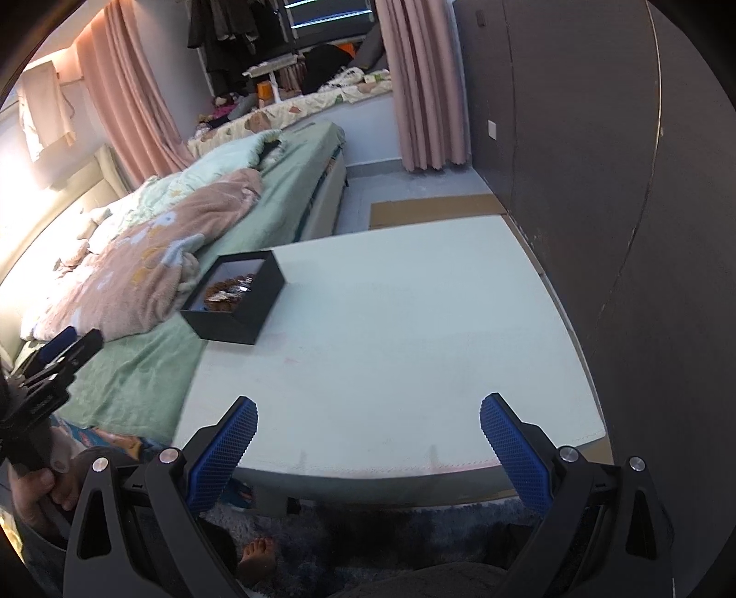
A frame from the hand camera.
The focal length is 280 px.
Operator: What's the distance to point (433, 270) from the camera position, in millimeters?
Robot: Estimated at 363 mm.
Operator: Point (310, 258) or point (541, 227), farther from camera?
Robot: That would be point (541, 227).
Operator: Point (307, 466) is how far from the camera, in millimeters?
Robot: Roughly 222 mm.
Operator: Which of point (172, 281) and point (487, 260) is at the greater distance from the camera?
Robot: Point (172, 281) is farther.
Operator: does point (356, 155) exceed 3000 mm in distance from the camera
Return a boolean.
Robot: false
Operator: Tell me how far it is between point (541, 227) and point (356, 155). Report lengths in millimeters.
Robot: Looks like 1328 mm.
